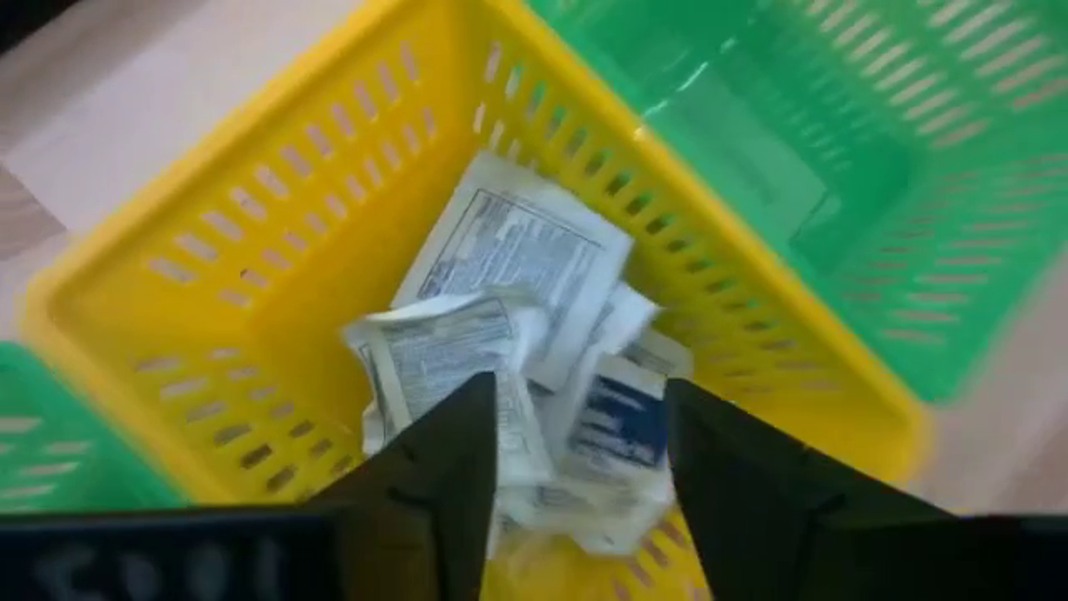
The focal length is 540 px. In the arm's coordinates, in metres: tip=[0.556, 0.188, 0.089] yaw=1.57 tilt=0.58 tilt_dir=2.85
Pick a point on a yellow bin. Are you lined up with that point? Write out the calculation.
Yellow bin: at (219, 269)
Where the gripper would land: (561, 404)
Error right in the picture ≈ -0.082 m
Error up in the picture ≈ 0.032 m
Picture right, in the arm's axes = (cos(yaw), sin(yaw)) = (cos(1.57), sin(1.57)) = (0.001, 1.000)
Picture up, in the arm's axes = (-sin(yaw), cos(yaw)) = (-1.000, 0.001)
Move = error right × picture right + error up × picture up = -0.082 × (0.001, 1.000) + 0.032 × (-1.000, 0.001) = (-0.032, -0.082) m
New position = tip + move = (0.556, 0.188) + (-0.032, -0.082) = (0.524, 0.106) m
Distance to move = √((-0.032)² + (-0.082)²) = 0.088 m
Lined up (within 0.02 m)? 0.088 ≥ 0.02, so no
